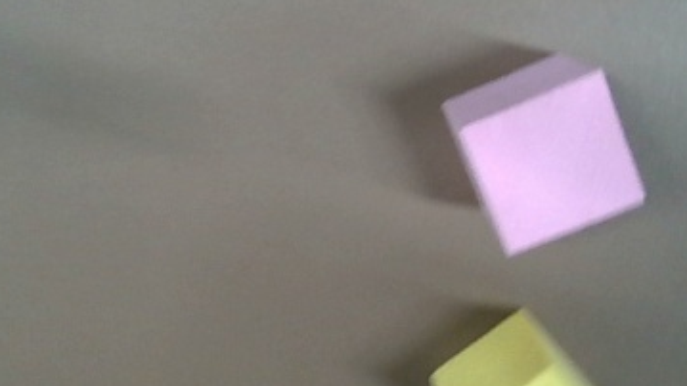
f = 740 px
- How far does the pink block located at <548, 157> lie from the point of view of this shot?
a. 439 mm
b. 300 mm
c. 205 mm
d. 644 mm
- b
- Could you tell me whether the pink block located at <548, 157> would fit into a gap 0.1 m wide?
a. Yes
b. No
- a
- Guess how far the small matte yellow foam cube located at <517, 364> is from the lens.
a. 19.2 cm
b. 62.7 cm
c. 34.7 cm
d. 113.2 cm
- c
